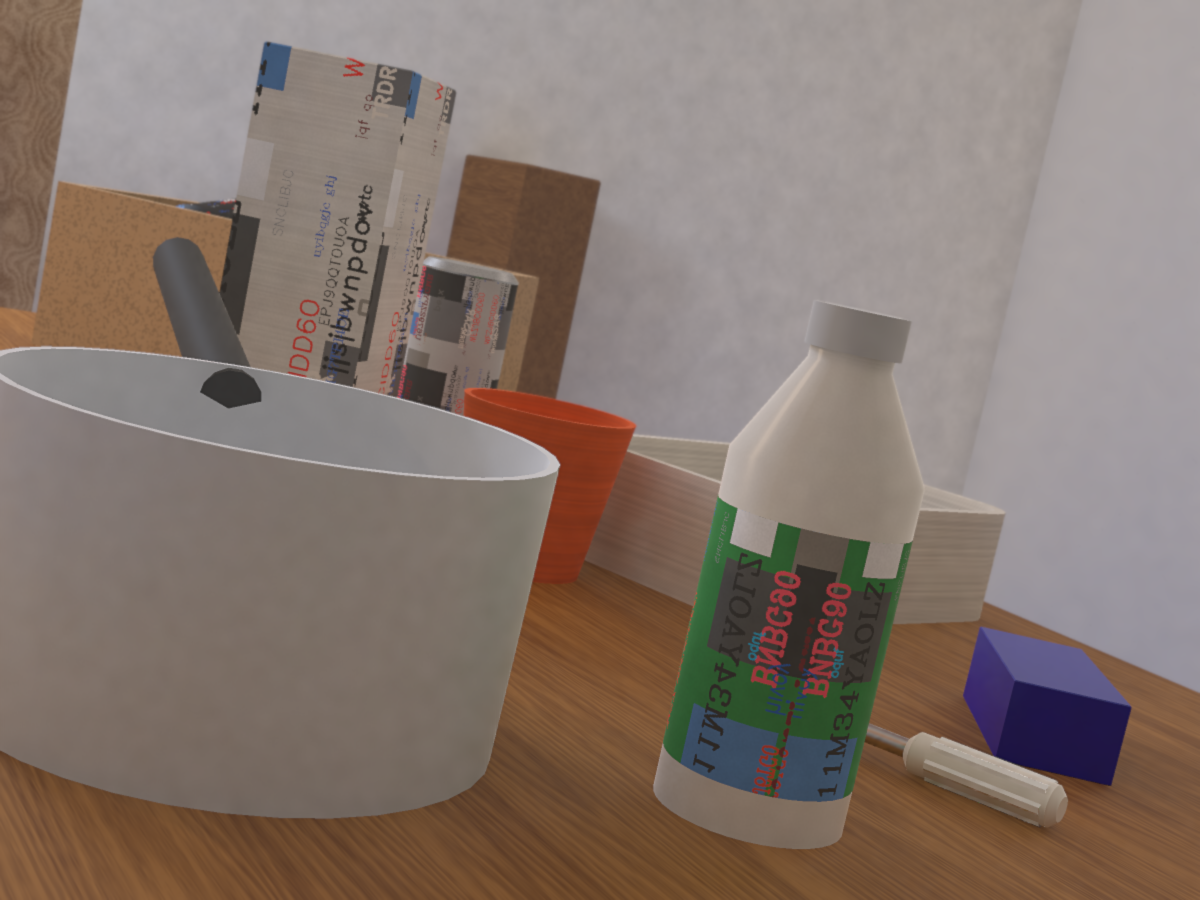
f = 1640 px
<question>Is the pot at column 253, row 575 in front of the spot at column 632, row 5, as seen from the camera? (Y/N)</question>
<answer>Y</answer>
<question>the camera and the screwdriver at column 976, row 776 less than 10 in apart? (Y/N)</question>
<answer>N</answer>
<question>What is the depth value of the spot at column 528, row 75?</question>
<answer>130.4 in</answer>
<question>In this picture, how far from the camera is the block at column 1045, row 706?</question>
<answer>24.7 in</answer>
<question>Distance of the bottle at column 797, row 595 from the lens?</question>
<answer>18.7 in</answer>
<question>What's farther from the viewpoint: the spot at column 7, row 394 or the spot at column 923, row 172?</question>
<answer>the spot at column 923, row 172</answer>
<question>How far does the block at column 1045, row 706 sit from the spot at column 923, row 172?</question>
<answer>130.7 in</answer>
